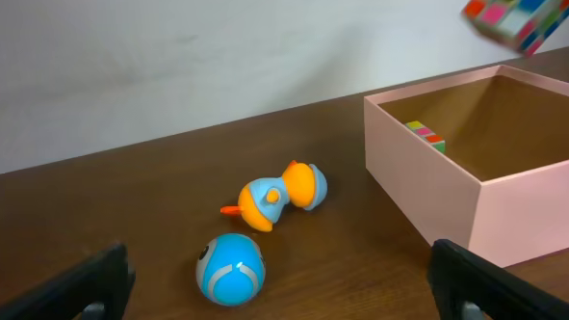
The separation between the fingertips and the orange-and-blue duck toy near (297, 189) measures 25.2 cm.
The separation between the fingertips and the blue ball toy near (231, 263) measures 17.0 cm.
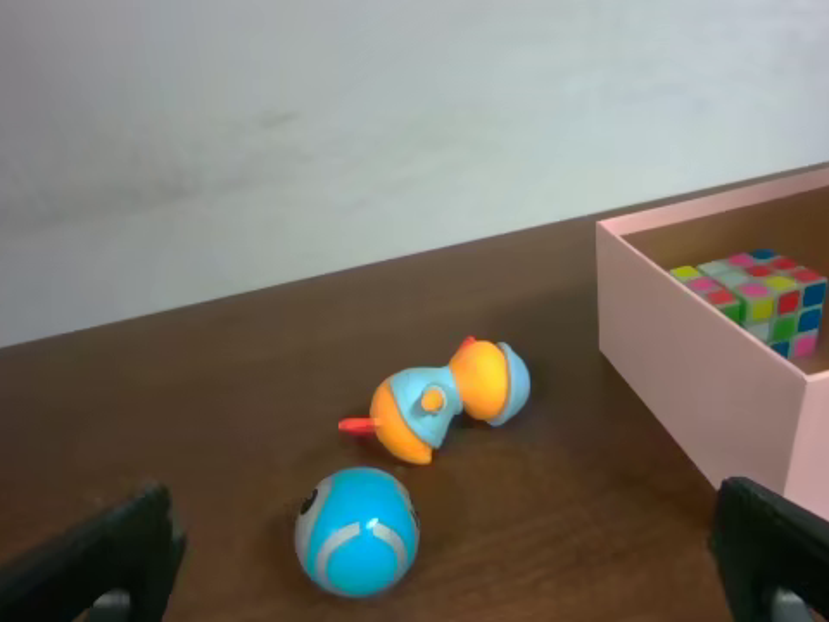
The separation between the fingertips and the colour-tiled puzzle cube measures 32.4 cm.
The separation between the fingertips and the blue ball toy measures 17.0 cm.
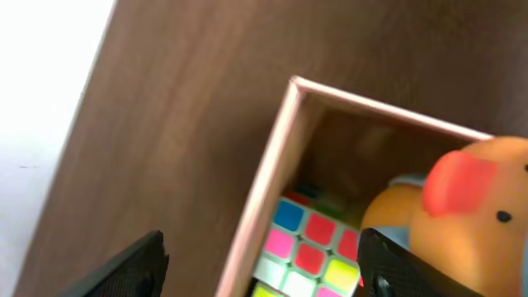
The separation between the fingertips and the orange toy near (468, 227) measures 6.1 cm.
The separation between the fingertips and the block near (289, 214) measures 6.4 cm.
